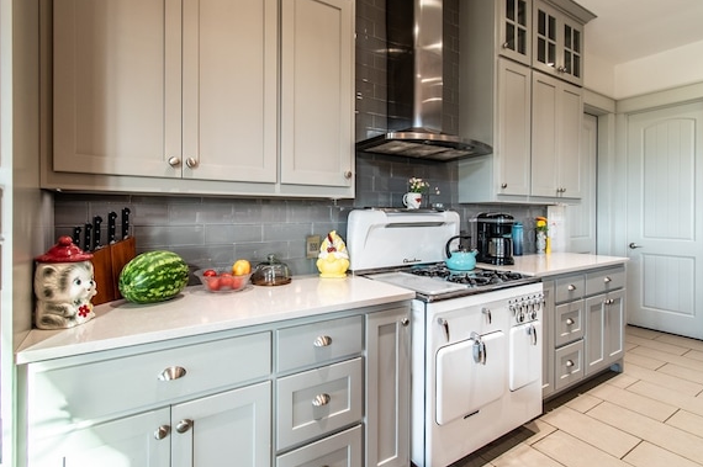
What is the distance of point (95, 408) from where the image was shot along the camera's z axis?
0.94 m

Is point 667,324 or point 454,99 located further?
point 667,324

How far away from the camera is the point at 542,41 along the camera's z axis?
2680 mm

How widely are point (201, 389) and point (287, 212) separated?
103 centimetres

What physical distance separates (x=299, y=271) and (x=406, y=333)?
2.35 ft

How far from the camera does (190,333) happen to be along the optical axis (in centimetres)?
104

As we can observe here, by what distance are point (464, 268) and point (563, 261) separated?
1.06 m

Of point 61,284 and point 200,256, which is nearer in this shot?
point 61,284

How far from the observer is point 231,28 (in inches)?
55.5

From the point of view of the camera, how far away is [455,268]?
6.96 ft

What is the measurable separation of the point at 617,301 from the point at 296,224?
8.61 feet

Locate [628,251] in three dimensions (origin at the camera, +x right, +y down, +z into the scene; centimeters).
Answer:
(316, 21, 402)

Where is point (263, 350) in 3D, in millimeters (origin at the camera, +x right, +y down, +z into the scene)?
(-308, 406, 1188)

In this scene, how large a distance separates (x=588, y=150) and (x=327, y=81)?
3.59 meters

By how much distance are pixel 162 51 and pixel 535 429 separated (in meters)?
2.73

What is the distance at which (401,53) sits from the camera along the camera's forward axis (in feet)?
6.89

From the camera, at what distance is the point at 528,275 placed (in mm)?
2055

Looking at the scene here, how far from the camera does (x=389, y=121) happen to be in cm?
221

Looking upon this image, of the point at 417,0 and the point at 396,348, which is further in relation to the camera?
the point at 417,0

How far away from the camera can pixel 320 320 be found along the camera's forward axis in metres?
1.30

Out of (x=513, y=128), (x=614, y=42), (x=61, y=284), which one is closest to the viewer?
(x=61, y=284)

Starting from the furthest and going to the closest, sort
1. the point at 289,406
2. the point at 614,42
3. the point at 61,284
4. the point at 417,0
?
the point at 614,42 > the point at 417,0 > the point at 289,406 > the point at 61,284

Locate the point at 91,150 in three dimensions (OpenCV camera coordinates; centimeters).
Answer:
(-92, -29, 117)
